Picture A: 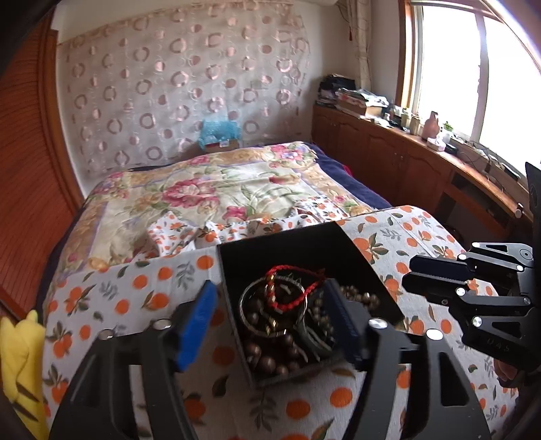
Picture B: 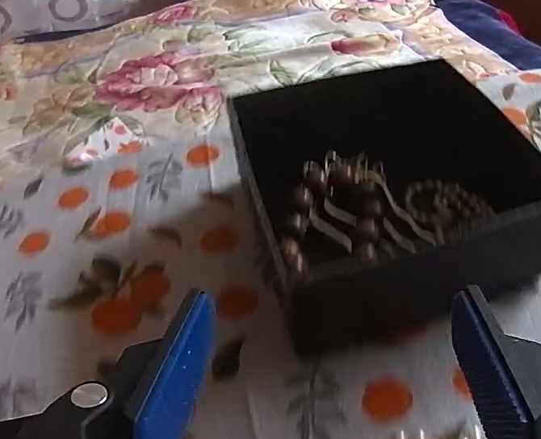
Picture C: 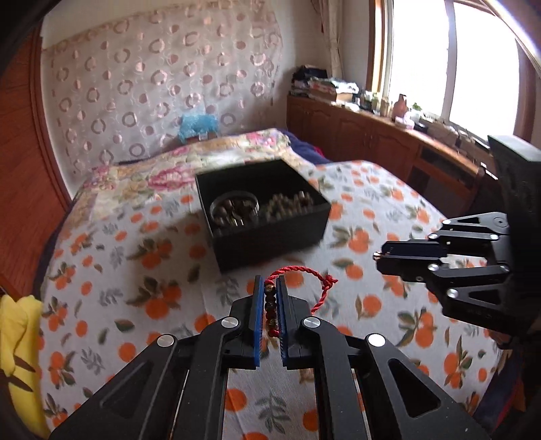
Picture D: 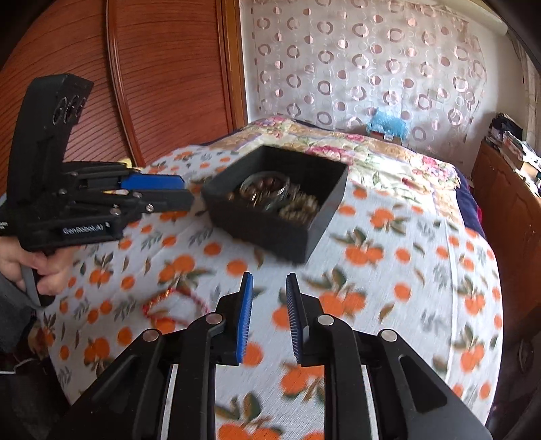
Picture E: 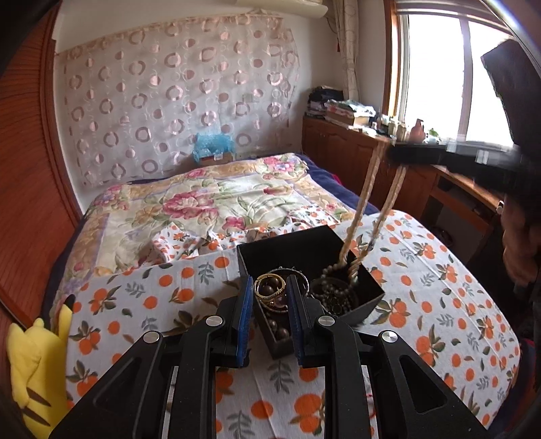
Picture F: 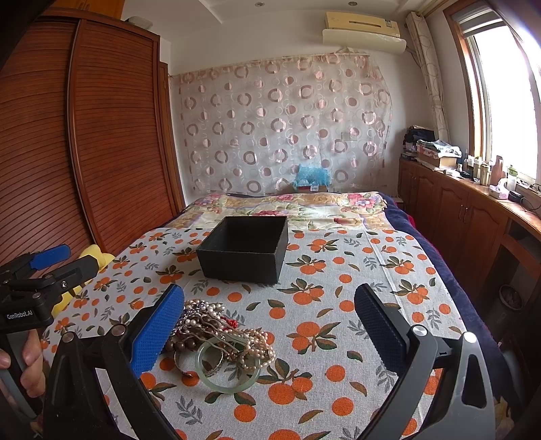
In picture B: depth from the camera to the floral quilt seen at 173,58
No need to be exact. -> I'd say 42 inches.
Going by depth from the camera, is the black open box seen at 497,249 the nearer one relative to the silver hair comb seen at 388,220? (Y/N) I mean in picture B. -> Y.
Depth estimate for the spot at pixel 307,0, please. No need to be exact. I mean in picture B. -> I'd estimate 48 inches.
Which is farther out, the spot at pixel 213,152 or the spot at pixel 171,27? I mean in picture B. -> I'd go with the spot at pixel 171,27.
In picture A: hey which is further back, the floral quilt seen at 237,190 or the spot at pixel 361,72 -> My answer is the spot at pixel 361,72.
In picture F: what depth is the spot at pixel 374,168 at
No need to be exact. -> It's 76 inches away.
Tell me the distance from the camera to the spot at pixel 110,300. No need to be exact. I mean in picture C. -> The depth is 7 inches.
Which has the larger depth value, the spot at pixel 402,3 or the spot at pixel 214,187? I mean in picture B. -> The spot at pixel 402,3 is farther.
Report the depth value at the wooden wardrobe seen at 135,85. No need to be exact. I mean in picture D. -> I'd estimate 24 inches.
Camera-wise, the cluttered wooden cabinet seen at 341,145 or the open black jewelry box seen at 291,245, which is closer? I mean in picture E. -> The open black jewelry box, it seems.
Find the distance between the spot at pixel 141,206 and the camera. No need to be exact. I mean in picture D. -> I'd say 5 inches.
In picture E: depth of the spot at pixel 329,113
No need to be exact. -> Looks like 65 inches.
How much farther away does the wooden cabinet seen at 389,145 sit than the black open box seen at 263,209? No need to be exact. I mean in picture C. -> About 35 inches.
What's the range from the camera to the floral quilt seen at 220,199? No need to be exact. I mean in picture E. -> About 39 inches from the camera.
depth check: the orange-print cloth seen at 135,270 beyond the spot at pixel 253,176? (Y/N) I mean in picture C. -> N.
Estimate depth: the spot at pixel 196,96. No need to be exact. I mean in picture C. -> Estimated at 62 inches.
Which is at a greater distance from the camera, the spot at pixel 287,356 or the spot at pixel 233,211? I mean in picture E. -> The spot at pixel 233,211 sits farther back.
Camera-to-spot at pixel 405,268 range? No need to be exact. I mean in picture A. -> Maybe 9 inches.
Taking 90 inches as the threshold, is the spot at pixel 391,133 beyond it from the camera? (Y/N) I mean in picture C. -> N.
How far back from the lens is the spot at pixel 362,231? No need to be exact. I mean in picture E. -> Looks like 14 inches.
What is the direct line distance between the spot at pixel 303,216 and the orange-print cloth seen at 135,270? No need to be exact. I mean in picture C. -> Roughly 8 inches in a straight line.
